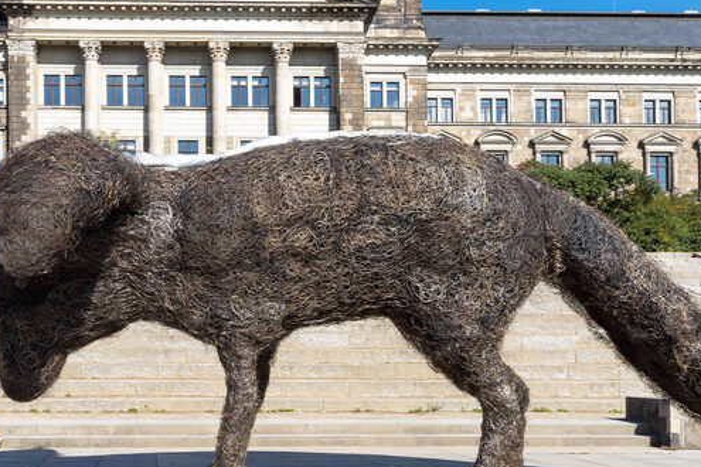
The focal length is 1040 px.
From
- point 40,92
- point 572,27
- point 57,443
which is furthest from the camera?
point 572,27

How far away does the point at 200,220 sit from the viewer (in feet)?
26.4

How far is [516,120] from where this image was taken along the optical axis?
223 feet

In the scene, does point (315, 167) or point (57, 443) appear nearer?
point (315, 167)

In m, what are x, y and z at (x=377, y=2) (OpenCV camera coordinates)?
(1.50, -12.80, 57.64)

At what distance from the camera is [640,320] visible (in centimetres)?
885

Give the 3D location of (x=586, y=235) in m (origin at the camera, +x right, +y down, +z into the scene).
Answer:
(2.02, 0.02, 8.79)

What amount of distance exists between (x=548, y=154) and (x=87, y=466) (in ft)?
194

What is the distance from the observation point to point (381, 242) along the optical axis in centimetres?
803

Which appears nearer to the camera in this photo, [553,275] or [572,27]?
[553,275]

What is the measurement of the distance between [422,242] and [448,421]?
651 cm

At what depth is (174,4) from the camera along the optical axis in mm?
57790

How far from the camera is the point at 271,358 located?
29.4 feet

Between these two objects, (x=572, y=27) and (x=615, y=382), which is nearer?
(x=615, y=382)

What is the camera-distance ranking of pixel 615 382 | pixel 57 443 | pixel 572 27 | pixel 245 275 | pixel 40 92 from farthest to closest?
pixel 572 27
pixel 40 92
pixel 615 382
pixel 57 443
pixel 245 275

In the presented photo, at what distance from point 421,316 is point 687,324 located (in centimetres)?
240

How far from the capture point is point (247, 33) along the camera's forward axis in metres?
58.8

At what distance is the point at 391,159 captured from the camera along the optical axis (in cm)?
823

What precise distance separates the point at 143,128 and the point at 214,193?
53.5m

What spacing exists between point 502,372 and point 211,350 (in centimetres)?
993

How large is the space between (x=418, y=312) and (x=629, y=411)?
7.44m

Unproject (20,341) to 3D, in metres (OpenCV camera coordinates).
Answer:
(-2.65, 0.87, 8.46)

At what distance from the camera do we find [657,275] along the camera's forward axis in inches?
350
